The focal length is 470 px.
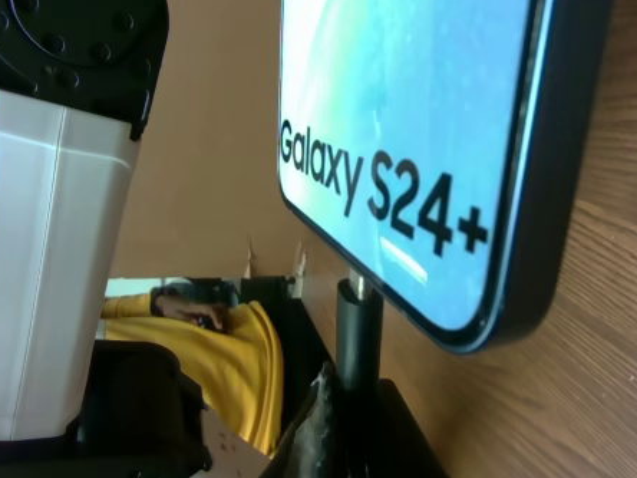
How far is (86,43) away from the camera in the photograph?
20.2 centimetres

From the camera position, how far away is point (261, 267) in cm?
96.5

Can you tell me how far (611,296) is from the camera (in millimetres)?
298

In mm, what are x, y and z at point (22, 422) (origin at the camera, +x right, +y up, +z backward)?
(-157, -98, -268)

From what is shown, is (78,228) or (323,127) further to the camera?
(78,228)

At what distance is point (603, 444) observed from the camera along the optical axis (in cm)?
30.6

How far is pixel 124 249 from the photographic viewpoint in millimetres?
877

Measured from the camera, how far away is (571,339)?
331 millimetres

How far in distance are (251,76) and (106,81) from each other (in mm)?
644

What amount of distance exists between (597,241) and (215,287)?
2.653 ft

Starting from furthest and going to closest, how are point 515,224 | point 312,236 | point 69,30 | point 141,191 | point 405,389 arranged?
point 312,236 > point 141,191 > point 405,389 > point 69,30 > point 515,224

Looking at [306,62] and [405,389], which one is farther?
[405,389]

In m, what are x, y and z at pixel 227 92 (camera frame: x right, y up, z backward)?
(-0.154, 0.252, -0.817)

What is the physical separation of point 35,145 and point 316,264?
2.353ft

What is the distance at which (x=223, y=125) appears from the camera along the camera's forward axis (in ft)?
2.739

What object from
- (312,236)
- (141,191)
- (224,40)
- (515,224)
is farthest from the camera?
(312,236)

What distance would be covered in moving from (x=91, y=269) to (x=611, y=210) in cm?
32.0

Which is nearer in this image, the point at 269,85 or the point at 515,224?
the point at 515,224

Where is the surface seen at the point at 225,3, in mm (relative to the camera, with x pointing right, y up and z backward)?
(-148, 383, -766)

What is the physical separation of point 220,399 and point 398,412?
85.6 cm

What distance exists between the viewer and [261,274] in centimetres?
97.0

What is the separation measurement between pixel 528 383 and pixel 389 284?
1.211 ft

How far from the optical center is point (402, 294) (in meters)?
0.061
